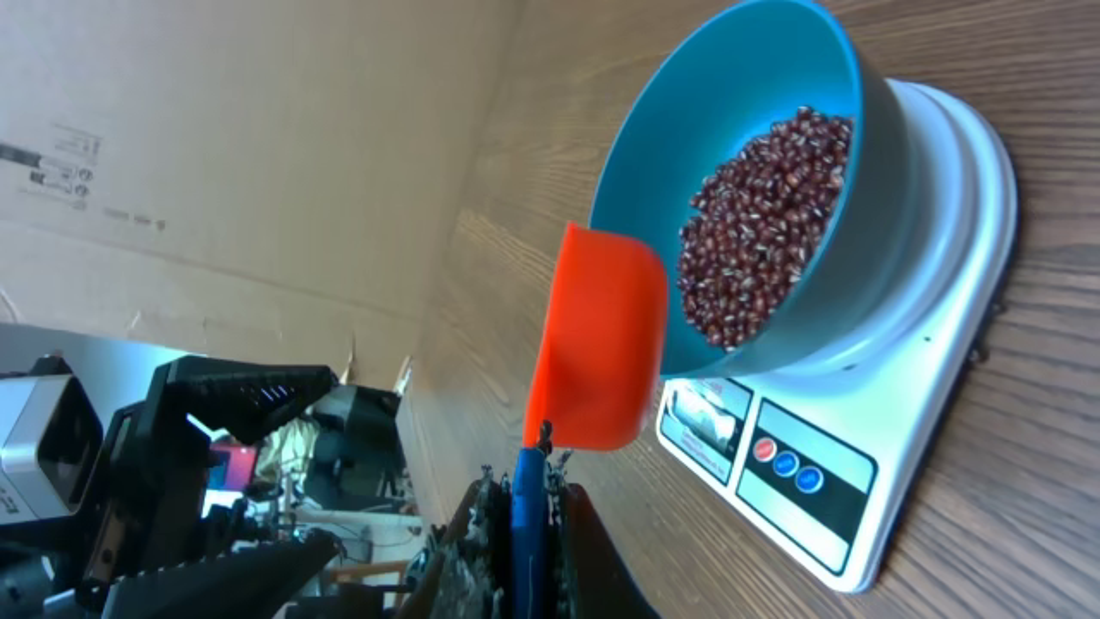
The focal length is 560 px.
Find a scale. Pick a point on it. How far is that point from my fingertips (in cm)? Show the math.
Where the fingertips would meet: at (544, 512), depth ≈ 9.5 cm
Scale: at (800, 437), depth ≈ 26.1 cm
Ahead = object depth - fingertip depth = 26.1 - 9.5 = 16.6 cm
Right of the fingertips ≈ 12.0 cm
Down from the fingertips ≈ 2.6 cm
Distance = sqrt(ahead^2 + right^2 + down^2) = sqrt(16.6^2 + 12.0^2 + 2.6^2) = 20.6 cm
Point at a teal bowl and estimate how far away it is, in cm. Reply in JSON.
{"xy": [769, 61], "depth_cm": 26.0}
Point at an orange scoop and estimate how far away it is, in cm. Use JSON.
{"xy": [597, 367], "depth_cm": 13.8}
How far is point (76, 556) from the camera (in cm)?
23.5
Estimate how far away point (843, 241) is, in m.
0.18
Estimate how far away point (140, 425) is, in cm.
26.8
